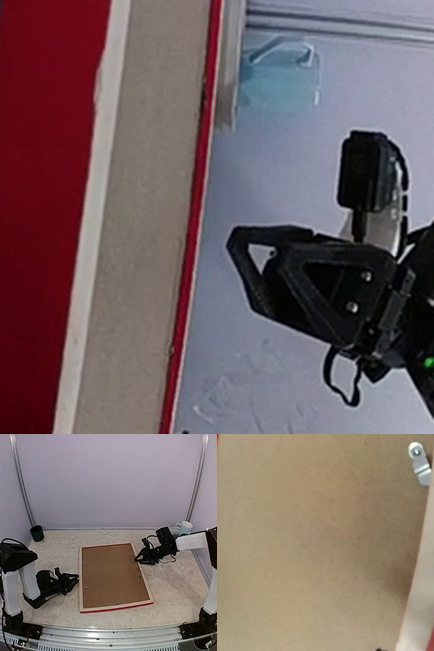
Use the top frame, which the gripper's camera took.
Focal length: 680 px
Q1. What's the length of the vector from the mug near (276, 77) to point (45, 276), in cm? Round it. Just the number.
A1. 73

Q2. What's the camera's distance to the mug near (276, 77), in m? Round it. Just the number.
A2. 0.80

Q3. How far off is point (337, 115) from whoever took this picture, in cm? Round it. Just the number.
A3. 93

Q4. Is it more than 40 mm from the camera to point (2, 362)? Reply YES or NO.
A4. YES.

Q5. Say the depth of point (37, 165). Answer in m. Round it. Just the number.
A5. 0.10

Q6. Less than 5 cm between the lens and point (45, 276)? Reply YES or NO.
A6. NO.

